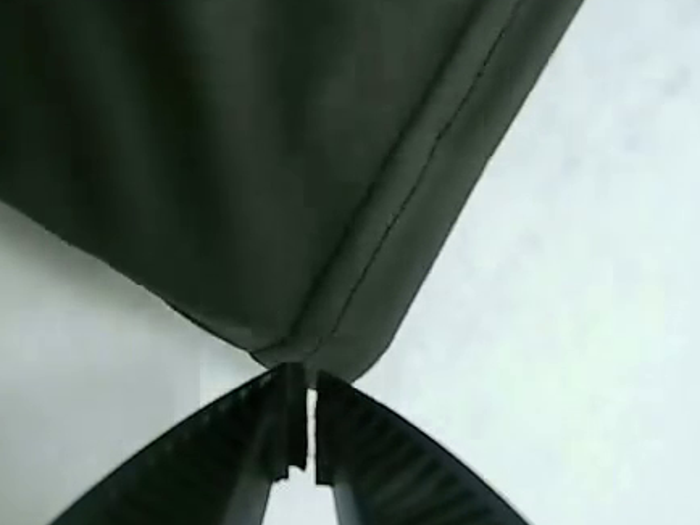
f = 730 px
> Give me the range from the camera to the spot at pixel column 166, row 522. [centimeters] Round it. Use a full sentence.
Looking through the camera, the spot at pixel column 166, row 522 is about 9cm away.
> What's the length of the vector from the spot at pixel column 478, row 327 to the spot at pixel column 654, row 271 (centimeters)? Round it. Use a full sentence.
A straight line from the spot at pixel column 478, row 327 to the spot at pixel column 654, row 271 would be 4cm long.
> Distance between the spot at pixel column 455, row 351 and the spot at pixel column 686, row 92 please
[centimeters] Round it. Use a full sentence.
distance from the spot at pixel column 455, row 351 to the spot at pixel column 686, row 92 is roughly 8cm
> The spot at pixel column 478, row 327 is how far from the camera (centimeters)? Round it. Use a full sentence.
The camera's distance to the spot at pixel column 478, row 327 comes out to 16cm.
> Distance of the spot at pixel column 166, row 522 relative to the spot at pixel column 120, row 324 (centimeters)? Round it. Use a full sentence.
Between the spot at pixel column 120, row 324 and the spot at pixel column 166, row 522, the distance is 7cm.
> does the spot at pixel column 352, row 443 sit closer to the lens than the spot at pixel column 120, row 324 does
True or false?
true
